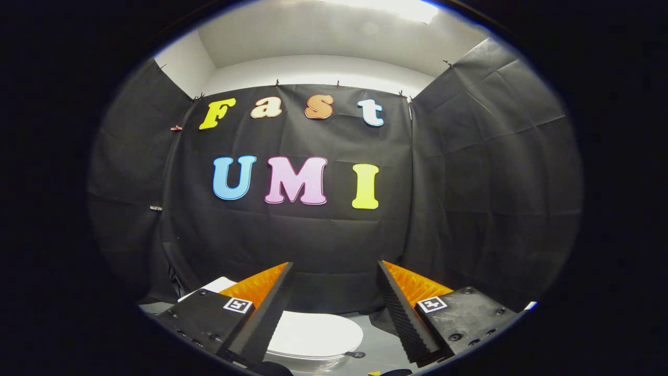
The spot at pixel <243, 251> sits 0.901 m from the camera.
The spot at pixel <363, 115> sits 1.212 m from the camera.
The spot at pixel <255, 270> sits 0.898 m from the camera.
The spot at pixel <234, 239> sits 0.897 m from the camera.
The spot at pixel <470, 224> sits 0.660 m from the camera.
The spot at pixel <301, 153> sits 1.050 m from the camera.
The spot at pixel <326, 124> is at a depth of 1.140 m.
The distance of the spot at pixel <243, 251> from the spot at pixel <255, 270> is about 0.158 m.
